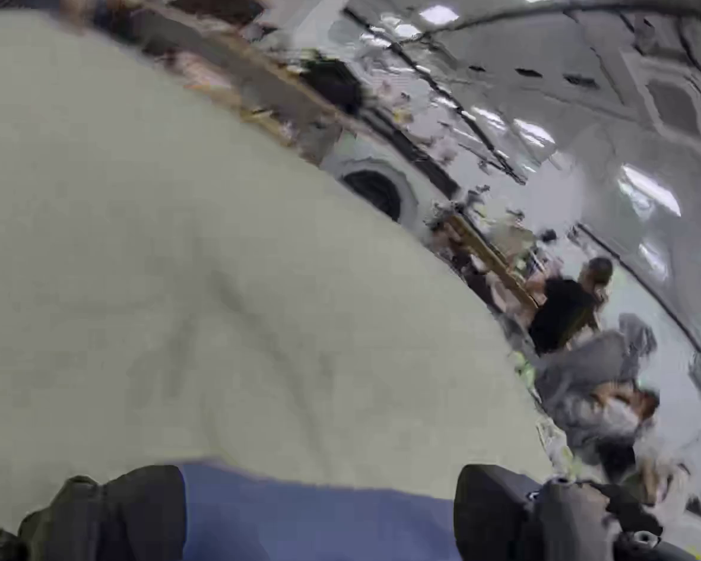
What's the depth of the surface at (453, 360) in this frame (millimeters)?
It's roughly 597 mm from the lens.
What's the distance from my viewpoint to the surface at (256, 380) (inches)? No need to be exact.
The surface at (256, 380) sits about 9 in away.
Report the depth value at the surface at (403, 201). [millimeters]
It's roughly 1492 mm from the lens.
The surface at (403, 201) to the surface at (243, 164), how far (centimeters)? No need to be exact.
roughly 104 cm
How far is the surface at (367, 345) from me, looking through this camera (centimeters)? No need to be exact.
Roughly 40 cm from the viewpoint.
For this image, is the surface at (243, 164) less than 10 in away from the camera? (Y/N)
N
